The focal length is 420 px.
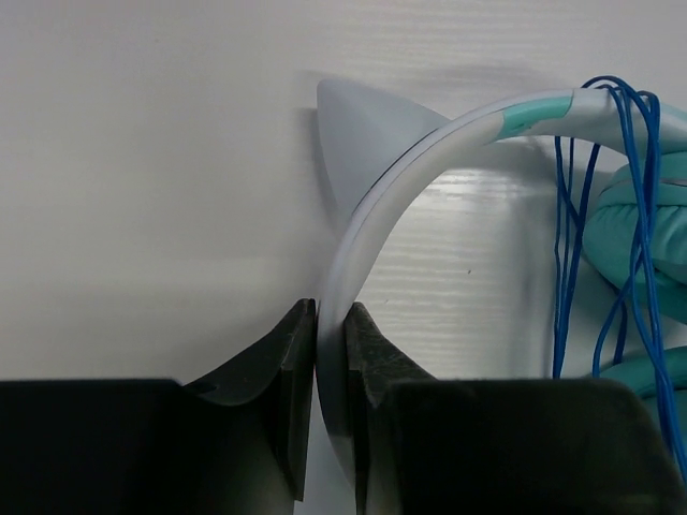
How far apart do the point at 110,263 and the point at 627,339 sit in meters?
0.21

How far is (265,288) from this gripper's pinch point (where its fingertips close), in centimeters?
3.1

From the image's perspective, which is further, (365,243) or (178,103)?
(178,103)

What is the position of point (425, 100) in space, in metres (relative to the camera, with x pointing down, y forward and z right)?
(-0.067, 0.171, 0.032)

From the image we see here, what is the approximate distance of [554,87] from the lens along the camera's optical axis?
0.18m

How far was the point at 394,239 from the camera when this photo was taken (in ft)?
0.56

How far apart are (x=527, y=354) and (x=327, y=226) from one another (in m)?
0.10

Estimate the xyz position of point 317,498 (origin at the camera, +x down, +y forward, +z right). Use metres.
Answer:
(0.096, 0.170, -0.012)

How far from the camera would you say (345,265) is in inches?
4.66

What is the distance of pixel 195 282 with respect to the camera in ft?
0.54

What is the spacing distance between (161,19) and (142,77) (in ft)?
0.08

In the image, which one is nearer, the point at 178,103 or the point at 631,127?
the point at 631,127

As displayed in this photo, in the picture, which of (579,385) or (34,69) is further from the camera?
(34,69)

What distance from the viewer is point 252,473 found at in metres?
0.06

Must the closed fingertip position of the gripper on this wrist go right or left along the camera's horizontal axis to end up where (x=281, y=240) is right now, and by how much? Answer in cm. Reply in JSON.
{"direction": "left", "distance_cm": 2.0}

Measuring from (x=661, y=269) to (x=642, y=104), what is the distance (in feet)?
0.17

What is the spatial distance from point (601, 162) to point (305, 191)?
126 millimetres

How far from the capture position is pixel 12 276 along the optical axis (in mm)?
156

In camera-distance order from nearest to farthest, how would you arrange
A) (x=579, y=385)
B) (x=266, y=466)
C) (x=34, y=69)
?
(x=579, y=385) < (x=266, y=466) < (x=34, y=69)

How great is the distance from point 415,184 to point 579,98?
5.6cm

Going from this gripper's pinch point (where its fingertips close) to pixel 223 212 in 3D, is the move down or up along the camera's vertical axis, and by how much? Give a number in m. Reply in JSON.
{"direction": "up", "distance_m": 0.036}

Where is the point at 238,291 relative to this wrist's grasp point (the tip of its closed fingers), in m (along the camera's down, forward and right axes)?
(-0.005, 0.015, -0.036)

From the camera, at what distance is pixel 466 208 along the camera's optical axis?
0.17m

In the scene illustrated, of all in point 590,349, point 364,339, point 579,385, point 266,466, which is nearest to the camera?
point 579,385

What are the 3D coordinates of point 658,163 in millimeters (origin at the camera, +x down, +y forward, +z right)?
(-29, 122, 91)

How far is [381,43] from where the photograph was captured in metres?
0.17

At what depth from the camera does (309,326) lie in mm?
125
